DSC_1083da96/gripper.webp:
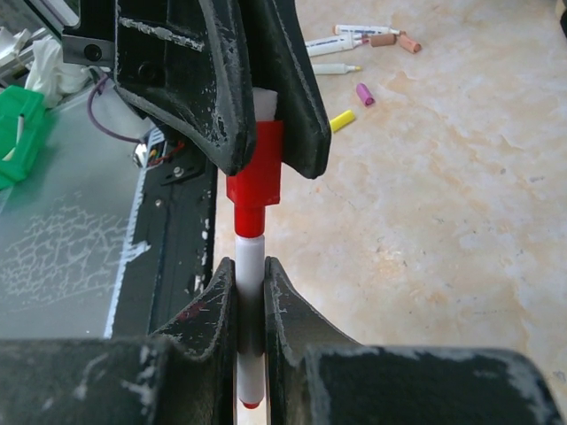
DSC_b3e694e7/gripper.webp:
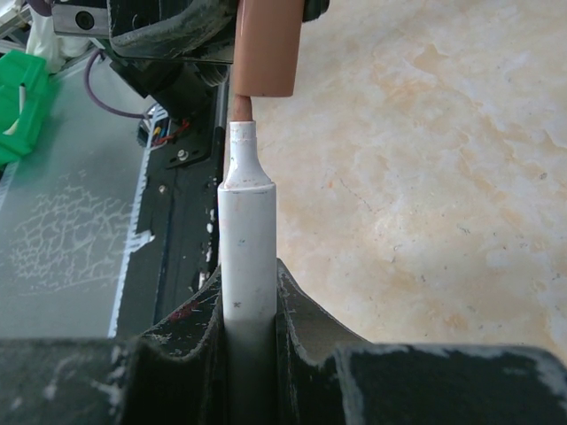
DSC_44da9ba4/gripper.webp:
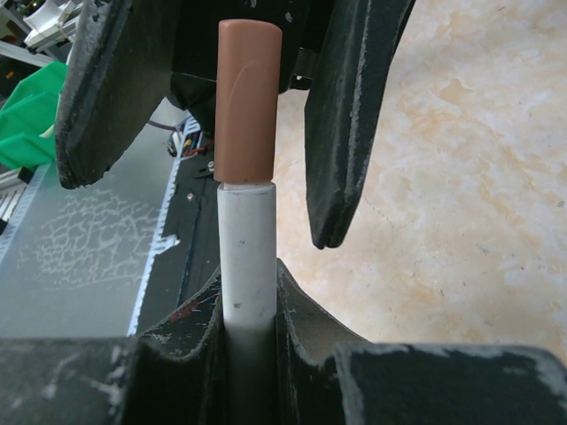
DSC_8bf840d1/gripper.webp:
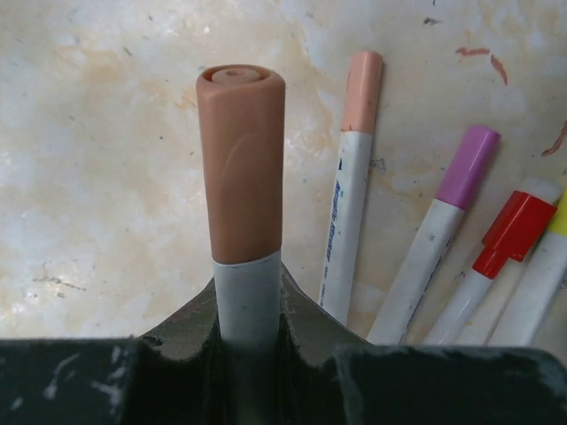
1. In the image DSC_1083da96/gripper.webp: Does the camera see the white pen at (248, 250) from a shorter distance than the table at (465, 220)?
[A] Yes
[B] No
[A] Yes
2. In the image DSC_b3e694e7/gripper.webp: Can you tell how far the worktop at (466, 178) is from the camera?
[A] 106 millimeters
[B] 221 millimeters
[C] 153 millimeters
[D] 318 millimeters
[D] 318 millimeters
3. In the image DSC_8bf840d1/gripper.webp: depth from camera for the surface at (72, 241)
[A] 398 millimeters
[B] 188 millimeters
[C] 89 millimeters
[B] 188 millimeters
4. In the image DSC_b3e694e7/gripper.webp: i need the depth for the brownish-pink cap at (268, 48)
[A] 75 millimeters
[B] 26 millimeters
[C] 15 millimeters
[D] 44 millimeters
[A] 75 millimeters
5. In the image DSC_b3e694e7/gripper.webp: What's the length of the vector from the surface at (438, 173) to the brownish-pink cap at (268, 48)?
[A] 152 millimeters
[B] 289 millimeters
[B] 289 millimeters
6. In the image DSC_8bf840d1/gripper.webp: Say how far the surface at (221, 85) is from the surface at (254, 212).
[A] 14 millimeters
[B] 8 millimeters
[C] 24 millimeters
[C] 24 millimeters
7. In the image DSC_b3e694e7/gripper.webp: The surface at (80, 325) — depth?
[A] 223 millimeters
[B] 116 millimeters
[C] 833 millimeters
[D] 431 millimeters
[D] 431 millimeters
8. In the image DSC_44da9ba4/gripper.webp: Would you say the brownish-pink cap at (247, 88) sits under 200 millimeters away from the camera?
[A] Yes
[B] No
[A] Yes
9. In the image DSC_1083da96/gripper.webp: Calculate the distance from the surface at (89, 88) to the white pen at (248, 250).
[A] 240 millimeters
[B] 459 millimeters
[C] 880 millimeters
[C] 880 millimeters
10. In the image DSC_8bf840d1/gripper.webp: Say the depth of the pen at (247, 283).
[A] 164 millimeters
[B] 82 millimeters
[B] 82 millimeters
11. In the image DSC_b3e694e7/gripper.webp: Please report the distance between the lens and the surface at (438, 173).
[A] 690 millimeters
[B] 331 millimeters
[B] 331 millimeters
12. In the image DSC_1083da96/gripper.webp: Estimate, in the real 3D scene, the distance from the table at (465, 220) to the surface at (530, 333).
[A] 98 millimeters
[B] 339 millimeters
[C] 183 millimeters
[A] 98 millimeters
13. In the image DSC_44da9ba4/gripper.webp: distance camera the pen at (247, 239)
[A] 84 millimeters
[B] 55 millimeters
[A] 84 millimeters
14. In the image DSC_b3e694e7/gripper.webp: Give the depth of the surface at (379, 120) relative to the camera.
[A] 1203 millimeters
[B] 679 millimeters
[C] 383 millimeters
[C] 383 millimeters
